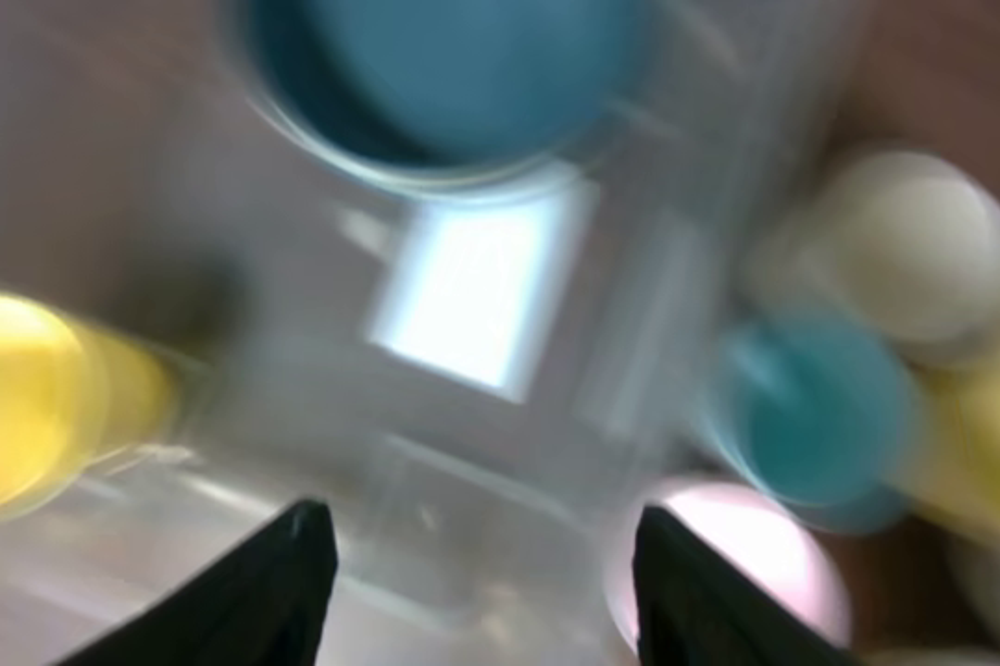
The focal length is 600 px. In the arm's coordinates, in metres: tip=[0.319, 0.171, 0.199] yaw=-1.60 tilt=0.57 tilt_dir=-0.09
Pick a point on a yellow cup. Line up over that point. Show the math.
Yellow cup: pixel (26, 394)
Where the gripper would land: (462, 458)
Error right in the picture ≈ -0.152 m
Error up in the picture ≈ 0.027 m
Picture right, in the arm's axes = (cos(yaw), sin(yaw)) = (cos(-1.60), sin(-1.60)) = (-0.029, -1.000)
Picture up, in the arm's axes = (-sin(yaw), cos(yaw)) = (1.000, -0.029)
Move = error right × picture right + error up × picture up = -0.152 × (-0.029, -1.000) + 0.027 × (1.000, -0.029) = (0.031, 0.151) m
Target = tip + move = (0.319, 0.171) + (0.031, 0.151) = (0.350, 0.322) m
Distance to move = √(0.031² + 0.151²) = 0.154 m
Lined up already (within 0.02 m)? 0.154 ≥ 0.02, so no
